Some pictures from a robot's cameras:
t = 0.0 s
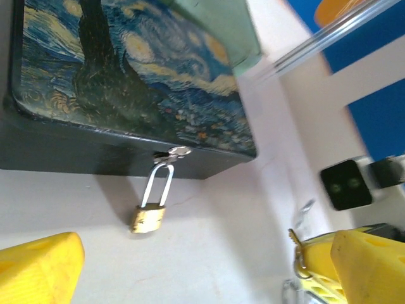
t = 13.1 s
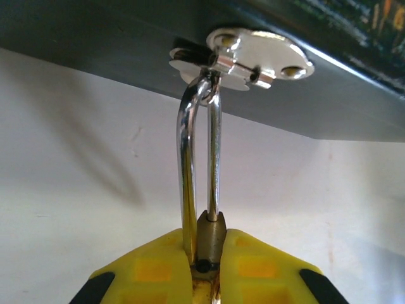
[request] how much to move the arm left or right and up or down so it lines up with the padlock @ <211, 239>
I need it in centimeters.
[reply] 0.1 right / 1.1 up
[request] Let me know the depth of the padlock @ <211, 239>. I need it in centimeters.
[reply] 8.1
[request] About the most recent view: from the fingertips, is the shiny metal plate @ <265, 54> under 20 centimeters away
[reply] yes
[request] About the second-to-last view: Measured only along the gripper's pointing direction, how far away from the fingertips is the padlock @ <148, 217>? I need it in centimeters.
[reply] 11.6
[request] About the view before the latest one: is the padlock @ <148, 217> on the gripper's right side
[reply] no
